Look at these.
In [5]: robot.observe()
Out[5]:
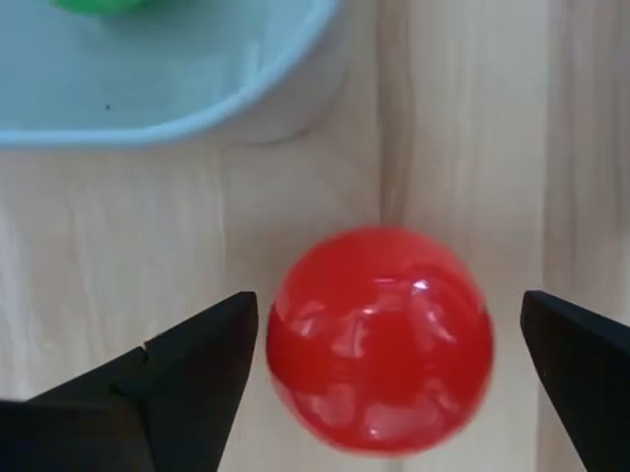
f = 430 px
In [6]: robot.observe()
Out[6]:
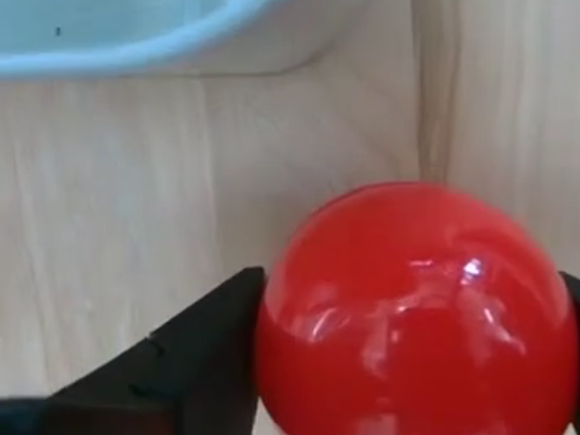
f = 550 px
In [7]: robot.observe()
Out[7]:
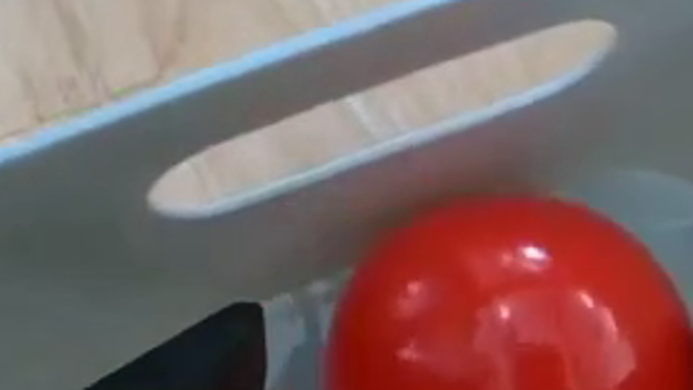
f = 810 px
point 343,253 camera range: 0.136 m
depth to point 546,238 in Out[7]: 0.105 m
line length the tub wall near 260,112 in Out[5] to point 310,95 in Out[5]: 0.015 m
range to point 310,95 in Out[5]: 0.120 m
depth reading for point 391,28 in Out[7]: 0.079 m
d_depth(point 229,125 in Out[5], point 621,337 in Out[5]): 0.051 m
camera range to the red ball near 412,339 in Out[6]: 0.075 m
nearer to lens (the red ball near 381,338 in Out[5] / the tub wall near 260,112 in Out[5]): The red ball
